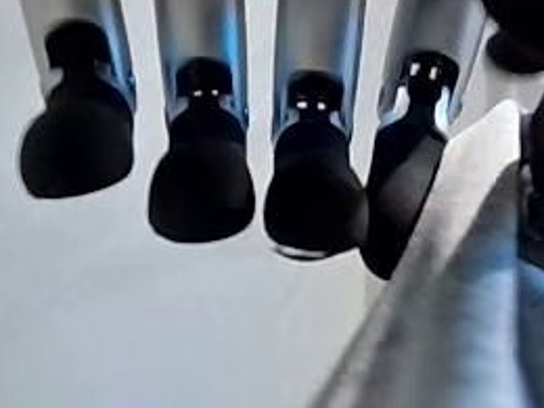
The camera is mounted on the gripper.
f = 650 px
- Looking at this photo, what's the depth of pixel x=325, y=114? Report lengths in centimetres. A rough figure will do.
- 13 cm
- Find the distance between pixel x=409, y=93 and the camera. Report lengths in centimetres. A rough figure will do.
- 13 cm
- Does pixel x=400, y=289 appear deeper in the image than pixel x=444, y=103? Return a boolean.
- false
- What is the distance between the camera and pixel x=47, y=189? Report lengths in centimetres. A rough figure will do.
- 11 cm
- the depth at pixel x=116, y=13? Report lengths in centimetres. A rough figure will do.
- 12 cm
